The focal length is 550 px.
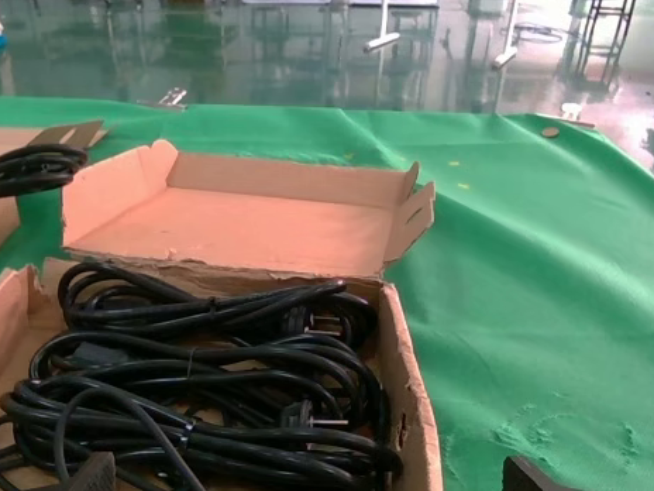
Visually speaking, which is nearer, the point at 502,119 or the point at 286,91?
the point at 502,119

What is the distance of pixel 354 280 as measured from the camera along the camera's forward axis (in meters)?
0.333

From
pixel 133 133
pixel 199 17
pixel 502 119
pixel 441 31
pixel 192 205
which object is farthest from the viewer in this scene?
pixel 199 17

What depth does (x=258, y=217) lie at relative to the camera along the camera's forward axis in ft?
1.518

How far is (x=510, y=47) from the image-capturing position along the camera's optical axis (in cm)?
327.9

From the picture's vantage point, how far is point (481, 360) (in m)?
0.344

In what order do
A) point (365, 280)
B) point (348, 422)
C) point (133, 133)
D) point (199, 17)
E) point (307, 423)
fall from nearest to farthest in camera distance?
point (307, 423), point (348, 422), point (365, 280), point (133, 133), point (199, 17)

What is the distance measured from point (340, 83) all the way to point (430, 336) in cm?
264.5

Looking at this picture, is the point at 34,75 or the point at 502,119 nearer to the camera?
the point at 502,119

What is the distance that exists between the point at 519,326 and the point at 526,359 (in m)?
0.030

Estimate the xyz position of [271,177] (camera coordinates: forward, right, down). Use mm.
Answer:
(521, -53, -65)

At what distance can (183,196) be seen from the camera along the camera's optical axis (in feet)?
1.662

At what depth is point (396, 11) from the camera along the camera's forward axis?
159.25 inches

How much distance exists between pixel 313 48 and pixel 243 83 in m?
0.702

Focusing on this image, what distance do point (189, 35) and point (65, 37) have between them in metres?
0.850

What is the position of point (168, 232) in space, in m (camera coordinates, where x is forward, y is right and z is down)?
(0.428, -0.125, -0.011)

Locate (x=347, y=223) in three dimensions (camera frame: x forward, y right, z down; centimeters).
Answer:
(45.7, 1.6, -1.8)

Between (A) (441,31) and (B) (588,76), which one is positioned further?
(A) (441,31)

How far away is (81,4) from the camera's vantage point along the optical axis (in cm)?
435.5

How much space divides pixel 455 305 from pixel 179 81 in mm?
2819

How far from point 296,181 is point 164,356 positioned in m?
0.250

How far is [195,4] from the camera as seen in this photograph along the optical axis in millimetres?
4318

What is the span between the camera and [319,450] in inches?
9.63
